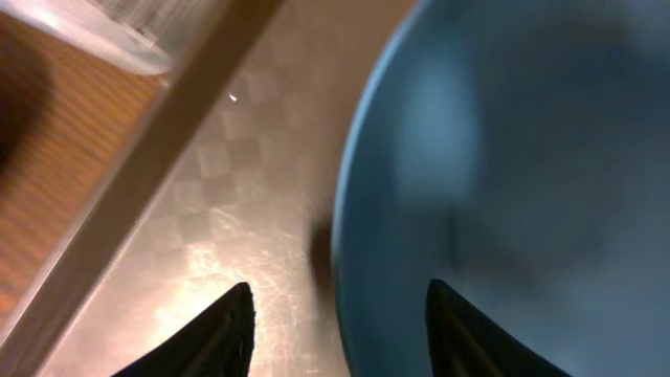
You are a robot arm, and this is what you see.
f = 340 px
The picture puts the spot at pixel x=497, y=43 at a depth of 12.1 cm.
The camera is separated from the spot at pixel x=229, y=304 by 7.8 cm.
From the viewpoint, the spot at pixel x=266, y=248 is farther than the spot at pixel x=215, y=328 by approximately 6.8 cm.
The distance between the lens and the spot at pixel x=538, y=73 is 12.5 cm.
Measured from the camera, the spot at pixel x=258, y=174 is 13.7 cm away.
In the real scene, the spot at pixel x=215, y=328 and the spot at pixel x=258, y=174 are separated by 7.7 cm, point to point.
